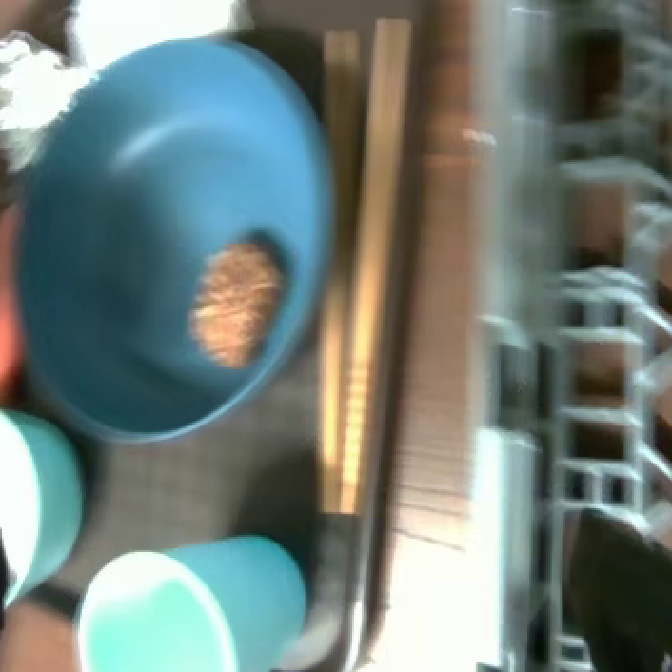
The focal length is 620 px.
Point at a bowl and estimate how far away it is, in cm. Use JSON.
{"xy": [177, 172], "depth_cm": 35.8}
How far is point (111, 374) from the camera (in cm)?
35.4
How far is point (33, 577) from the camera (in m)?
0.350
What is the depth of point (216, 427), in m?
0.338
